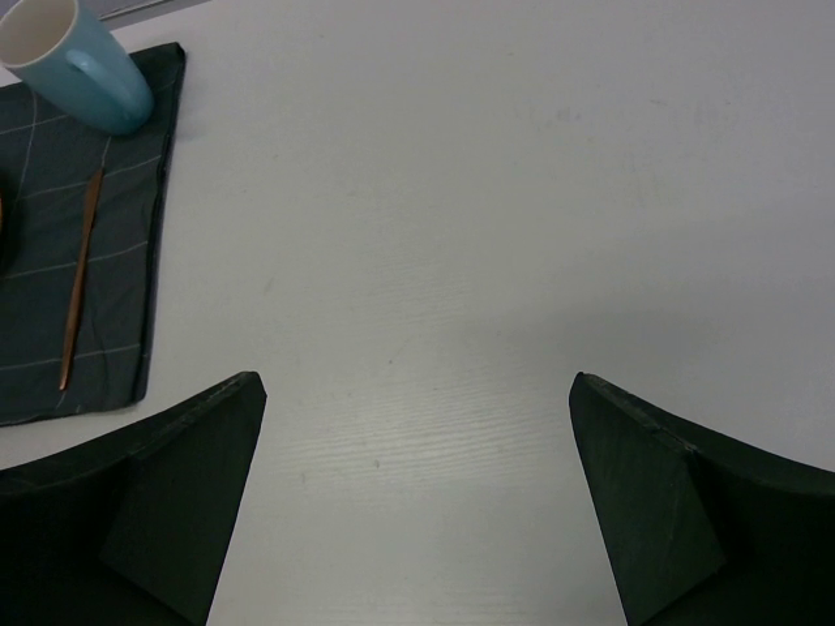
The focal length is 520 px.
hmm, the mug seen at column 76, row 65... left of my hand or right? left
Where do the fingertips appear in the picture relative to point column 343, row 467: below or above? above
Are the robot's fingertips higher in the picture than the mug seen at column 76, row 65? no
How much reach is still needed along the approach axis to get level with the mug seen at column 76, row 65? 32.7 cm
